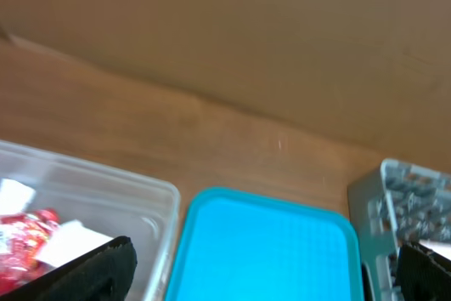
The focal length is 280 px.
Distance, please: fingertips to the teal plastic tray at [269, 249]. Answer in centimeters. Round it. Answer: Distance is 38 centimeters.
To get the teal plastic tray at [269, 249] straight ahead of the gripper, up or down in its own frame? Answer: Shift down.
